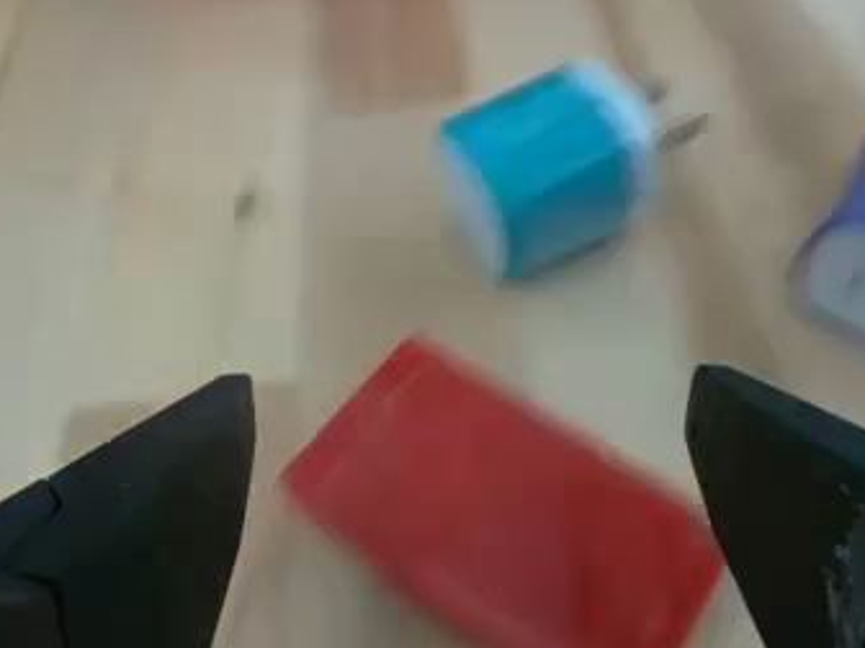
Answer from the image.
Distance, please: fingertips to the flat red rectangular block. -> The Euclidean distance from the gripper fingertips to the flat red rectangular block is 2.5 cm.
